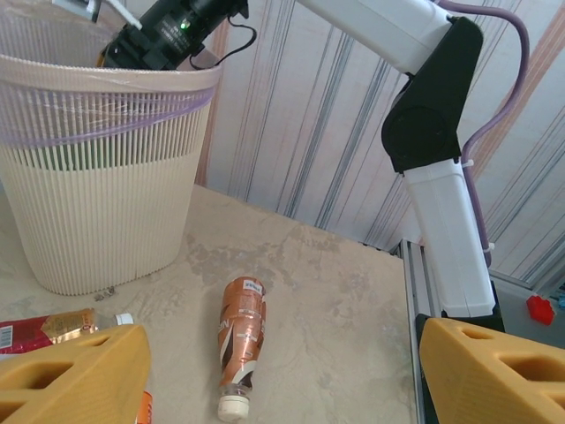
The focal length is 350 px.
Sliding the orange label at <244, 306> over to the white cap at <234, 406> would move it in the image in this vertical direction: down.
to line up with the gripper, the white cap at <234, 406> should go in the frame to the right.
Increasing the gripper's distance from the orange label requires a lateral move to the right.
